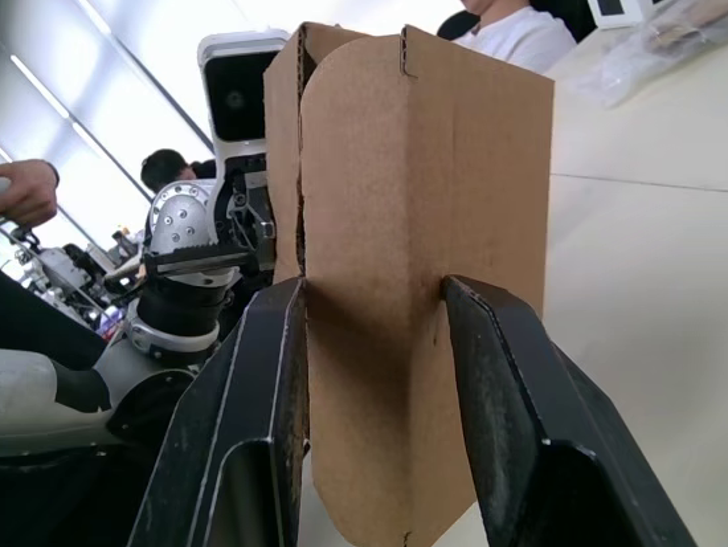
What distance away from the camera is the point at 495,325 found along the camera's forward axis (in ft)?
0.24

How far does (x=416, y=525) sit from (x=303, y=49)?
0.10m

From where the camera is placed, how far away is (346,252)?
0.322 ft

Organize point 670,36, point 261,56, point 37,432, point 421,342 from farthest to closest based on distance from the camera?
point 670,36 > point 37,432 > point 261,56 > point 421,342

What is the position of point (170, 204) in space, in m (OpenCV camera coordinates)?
(-0.128, -0.045, 0.336)

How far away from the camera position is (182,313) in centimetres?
35.1

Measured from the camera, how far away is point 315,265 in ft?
0.33

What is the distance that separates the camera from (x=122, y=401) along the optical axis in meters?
0.34

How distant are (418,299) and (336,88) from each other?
0.04 m

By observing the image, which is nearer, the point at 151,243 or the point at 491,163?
the point at 491,163

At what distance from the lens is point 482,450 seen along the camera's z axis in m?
0.08

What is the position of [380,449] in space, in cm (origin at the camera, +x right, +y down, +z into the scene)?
(0.3, 3.4, 10.2)

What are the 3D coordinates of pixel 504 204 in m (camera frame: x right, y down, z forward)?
(0.033, -0.016, 0.124)

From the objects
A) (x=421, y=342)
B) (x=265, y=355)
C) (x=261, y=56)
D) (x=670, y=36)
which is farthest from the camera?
(x=670, y=36)

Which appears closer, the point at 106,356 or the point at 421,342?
the point at 421,342

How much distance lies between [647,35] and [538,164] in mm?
527

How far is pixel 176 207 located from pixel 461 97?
27.1 cm

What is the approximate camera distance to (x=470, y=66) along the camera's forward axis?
0.10 metres

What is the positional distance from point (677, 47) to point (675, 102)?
0.09 meters

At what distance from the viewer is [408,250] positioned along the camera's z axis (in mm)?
93

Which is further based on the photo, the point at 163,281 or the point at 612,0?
the point at 612,0

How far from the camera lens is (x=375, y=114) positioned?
91 mm

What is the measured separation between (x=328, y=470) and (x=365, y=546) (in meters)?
0.02
